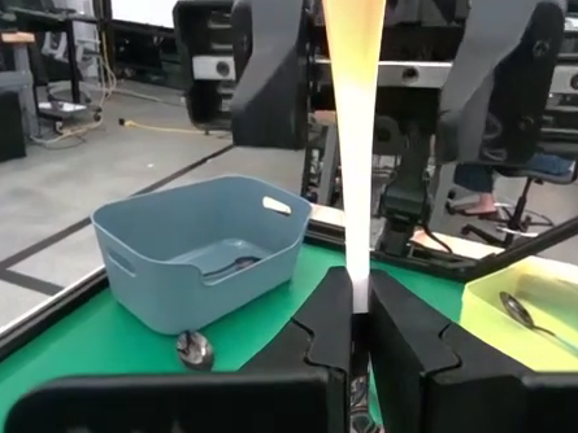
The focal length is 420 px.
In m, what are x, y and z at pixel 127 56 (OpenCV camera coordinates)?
(-1.963, -1.968, 5.283)

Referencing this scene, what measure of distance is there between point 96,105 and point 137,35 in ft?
4.207

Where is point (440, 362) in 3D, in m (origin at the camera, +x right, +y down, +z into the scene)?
(0.022, 0.021, 0.060)

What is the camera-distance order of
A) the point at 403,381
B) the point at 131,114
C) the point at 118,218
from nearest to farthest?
1. the point at 403,381
2. the point at 118,218
3. the point at 131,114

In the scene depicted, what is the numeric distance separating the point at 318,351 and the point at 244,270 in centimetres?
46.8

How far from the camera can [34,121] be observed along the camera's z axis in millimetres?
3348

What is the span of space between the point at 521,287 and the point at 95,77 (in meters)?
5.370

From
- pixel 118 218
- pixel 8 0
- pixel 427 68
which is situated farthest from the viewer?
pixel 8 0

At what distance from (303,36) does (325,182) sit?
2.035m

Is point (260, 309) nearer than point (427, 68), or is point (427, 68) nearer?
point (427, 68)

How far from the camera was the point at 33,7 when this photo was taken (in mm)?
3419

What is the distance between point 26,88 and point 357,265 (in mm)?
3810

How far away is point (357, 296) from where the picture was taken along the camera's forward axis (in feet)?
0.307

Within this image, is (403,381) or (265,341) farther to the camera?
(265,341)

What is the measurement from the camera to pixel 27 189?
2.720m

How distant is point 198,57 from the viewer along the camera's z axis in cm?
18.1

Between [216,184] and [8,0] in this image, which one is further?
[8,0]

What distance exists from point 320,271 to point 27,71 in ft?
11.294

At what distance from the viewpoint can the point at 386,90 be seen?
182 mm

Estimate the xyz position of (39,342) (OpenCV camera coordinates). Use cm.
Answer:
(-27.7, 14.2, 48.8)

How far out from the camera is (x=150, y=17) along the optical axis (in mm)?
4959

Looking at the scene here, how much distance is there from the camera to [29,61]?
3315 mm

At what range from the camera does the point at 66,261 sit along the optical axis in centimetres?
206.1
